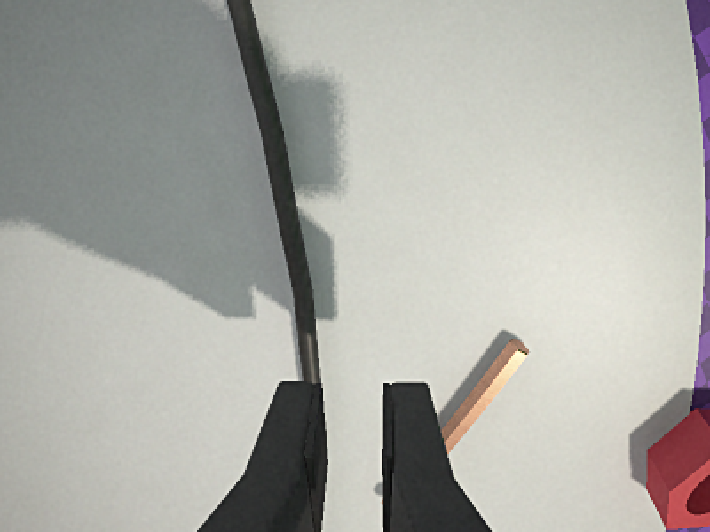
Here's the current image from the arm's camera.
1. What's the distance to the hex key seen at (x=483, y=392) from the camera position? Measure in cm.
12.7 cm
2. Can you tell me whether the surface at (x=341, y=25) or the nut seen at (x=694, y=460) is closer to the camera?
The surface at (x=341, y=25)
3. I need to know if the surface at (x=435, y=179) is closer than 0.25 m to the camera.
Yes
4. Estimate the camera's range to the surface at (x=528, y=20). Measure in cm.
9.7 cm
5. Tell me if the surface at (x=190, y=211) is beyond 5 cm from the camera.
Yes
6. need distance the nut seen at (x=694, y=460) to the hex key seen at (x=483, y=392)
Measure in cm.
7.5 cm
